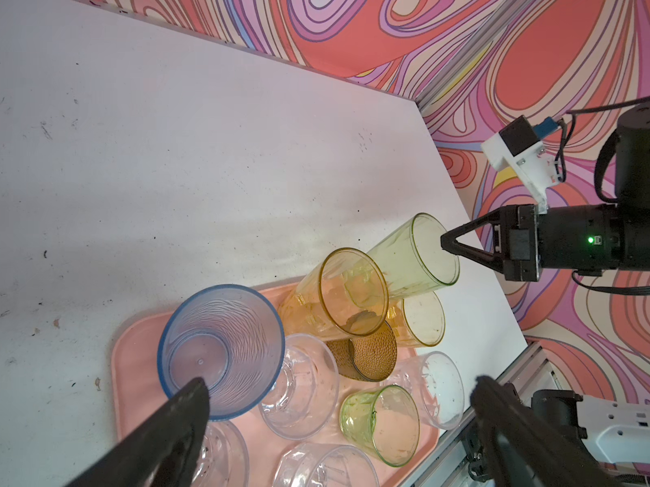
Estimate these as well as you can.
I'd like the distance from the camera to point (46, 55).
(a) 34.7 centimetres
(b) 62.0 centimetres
a
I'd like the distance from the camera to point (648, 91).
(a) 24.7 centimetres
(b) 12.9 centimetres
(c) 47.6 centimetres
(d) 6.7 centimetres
c
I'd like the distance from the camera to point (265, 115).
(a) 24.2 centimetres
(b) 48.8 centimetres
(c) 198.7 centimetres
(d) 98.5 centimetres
b
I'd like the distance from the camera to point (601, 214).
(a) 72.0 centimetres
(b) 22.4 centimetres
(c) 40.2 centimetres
b
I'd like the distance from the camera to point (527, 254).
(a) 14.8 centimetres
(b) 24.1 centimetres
b
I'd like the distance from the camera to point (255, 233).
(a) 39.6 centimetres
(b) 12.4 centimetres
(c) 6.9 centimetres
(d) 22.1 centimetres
a
